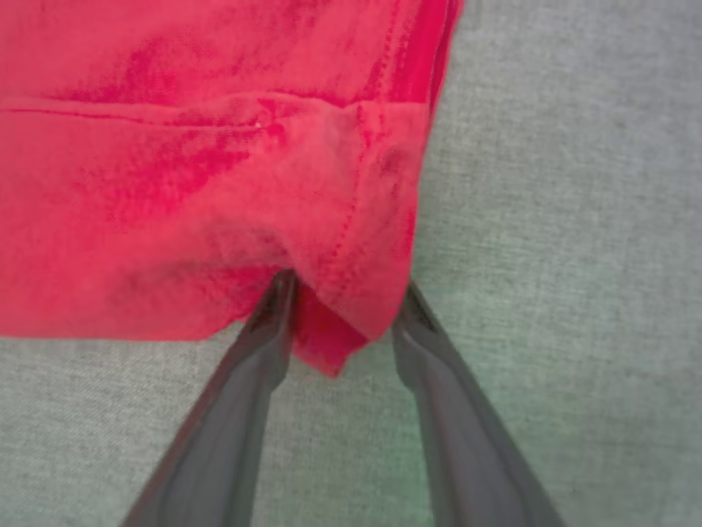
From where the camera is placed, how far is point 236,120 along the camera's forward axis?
0.304 ft

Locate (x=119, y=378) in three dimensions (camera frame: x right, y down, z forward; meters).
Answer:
(-0.065, 0.032, 0.096)

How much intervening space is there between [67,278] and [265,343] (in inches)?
2.43

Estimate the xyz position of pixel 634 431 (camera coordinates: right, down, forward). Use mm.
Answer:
(84, 50, 105)

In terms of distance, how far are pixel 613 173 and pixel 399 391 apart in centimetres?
8.6

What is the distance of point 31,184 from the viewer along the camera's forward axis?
0.302 ft

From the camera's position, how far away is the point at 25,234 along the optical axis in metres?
0.092

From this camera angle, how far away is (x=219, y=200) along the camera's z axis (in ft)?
0.299

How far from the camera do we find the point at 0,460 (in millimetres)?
97

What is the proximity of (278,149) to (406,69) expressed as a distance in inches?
1.61

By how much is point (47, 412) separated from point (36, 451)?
1.3 cm

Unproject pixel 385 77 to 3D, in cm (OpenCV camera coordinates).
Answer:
(0.9, -5.0, 9.6)

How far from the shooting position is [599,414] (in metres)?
0.104

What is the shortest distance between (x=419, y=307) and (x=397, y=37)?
2.85 inches

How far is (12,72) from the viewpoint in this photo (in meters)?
0.091

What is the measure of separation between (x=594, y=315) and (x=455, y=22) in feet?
0.298

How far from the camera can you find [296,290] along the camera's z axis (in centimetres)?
9.4

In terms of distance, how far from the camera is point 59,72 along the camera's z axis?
0.092 metres
